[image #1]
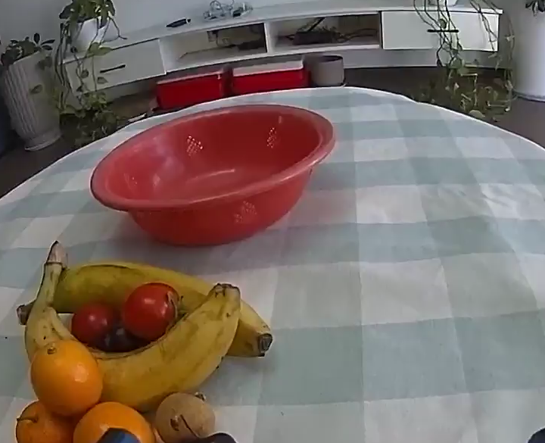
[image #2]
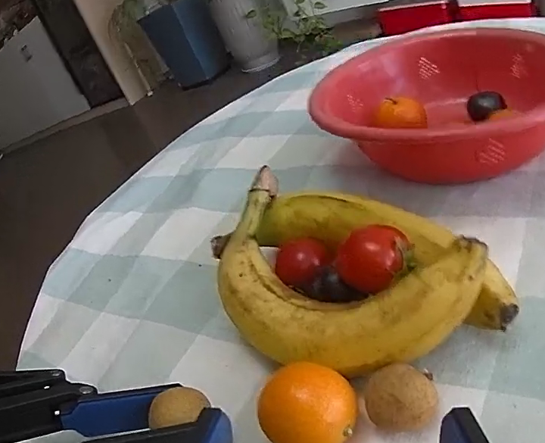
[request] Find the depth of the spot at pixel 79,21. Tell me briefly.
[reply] Depth: 2.89m.
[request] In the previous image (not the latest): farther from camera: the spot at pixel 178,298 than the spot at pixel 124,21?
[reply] no
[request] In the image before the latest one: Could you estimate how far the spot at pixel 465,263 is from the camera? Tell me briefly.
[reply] That's 0.29m.
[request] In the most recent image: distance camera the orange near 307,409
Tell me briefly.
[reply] Close to 0.16m.
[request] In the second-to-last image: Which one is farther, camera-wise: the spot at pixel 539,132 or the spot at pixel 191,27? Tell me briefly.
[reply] The spot at pixel 191,27 is deeper.
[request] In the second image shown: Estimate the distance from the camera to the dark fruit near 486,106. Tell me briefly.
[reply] That's 0.30m.
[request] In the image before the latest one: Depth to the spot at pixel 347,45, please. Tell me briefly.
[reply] Its depth is about 1.98m.
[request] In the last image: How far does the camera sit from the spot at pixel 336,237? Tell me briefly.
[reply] The depth is 0.24m.
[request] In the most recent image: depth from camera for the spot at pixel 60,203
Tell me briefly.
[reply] It's roughly 2.28m from the lens.
